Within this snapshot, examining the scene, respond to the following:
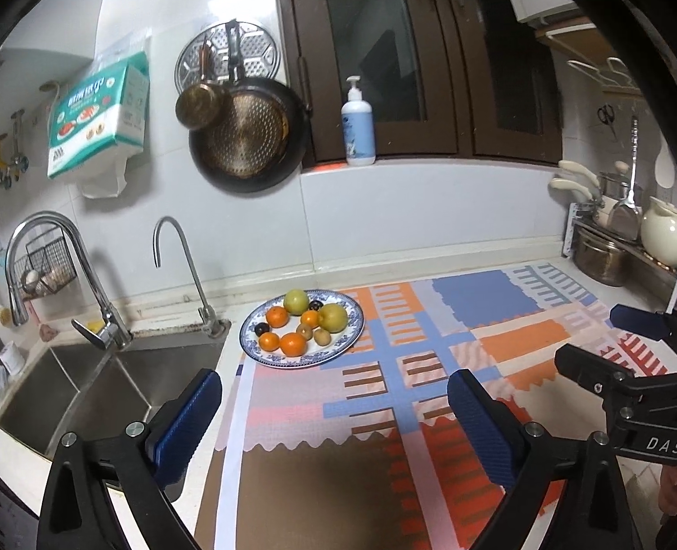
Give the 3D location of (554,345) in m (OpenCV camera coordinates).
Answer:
(0.357, 0.108, 0.342)

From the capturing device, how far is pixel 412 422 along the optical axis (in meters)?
0.281

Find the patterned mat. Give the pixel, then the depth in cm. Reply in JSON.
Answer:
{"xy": [428, 347], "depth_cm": 39.6}

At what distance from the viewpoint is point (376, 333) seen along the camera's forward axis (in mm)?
445

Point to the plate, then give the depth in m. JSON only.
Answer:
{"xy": [257, 354], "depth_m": 0.408}

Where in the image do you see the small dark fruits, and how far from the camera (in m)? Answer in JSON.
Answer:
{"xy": [261, 329], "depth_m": 0.453}

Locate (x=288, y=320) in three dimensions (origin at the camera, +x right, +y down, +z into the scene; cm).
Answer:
(-9.3, 8.4, 50.1)

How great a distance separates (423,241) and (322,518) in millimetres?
543

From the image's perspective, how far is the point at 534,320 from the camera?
1.336 ft

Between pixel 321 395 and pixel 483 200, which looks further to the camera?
pixel 483 200

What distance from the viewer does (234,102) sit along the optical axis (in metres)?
0.382

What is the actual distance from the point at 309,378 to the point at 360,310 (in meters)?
0.164

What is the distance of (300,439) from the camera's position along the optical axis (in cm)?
27.7

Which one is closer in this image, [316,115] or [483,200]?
[316,115]

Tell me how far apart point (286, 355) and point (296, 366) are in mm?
32

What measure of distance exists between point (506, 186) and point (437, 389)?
0.502m

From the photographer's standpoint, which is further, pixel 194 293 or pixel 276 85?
pixel 194 293

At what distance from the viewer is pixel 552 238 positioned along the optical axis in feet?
2.009

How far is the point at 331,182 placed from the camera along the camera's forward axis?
20.18 inches

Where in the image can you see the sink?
(104,388)

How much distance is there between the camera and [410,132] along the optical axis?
1.784 feet
